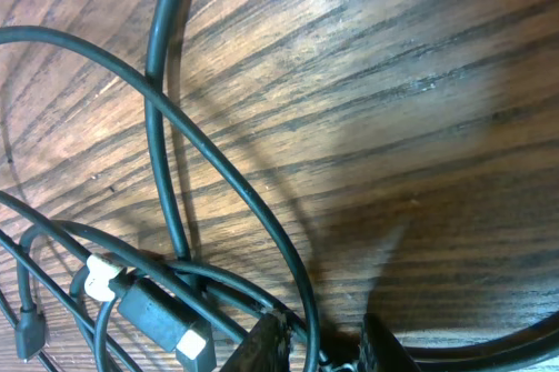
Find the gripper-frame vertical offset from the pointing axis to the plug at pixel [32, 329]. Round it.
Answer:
6 centimeters down.
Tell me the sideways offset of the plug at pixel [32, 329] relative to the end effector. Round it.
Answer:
15 centimeters to the left.
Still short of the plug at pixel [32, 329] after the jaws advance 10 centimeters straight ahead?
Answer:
Nope.
